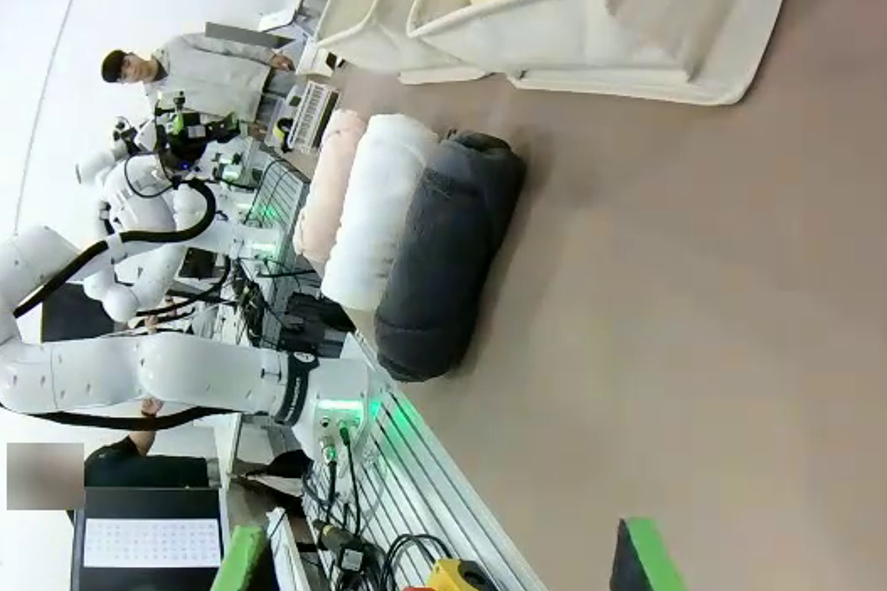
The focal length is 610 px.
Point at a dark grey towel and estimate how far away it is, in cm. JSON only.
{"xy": [463, 202], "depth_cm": 45.3}
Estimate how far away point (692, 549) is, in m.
0.29
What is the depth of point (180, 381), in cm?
87.6
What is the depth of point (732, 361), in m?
0.29
